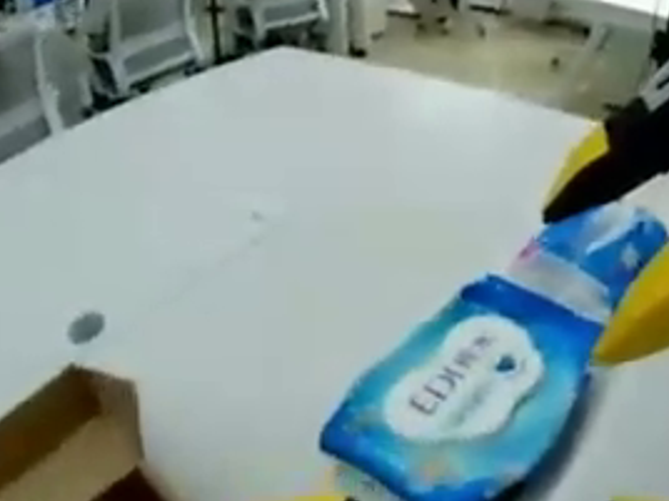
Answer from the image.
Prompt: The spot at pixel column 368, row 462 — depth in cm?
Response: about 28.2 centimetres

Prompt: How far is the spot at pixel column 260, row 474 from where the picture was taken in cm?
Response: about 32.3 centimetres

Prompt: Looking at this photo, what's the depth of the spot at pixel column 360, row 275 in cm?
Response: about 47.3 centimetres

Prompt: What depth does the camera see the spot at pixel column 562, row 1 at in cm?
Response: about 189.9 centimetres

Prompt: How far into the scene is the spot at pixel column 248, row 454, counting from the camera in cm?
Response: about 33.6 centimetres

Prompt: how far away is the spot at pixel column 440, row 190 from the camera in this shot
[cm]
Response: about 57.8 centimetres

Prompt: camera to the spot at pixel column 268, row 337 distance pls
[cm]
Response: about 42.4 centimetres

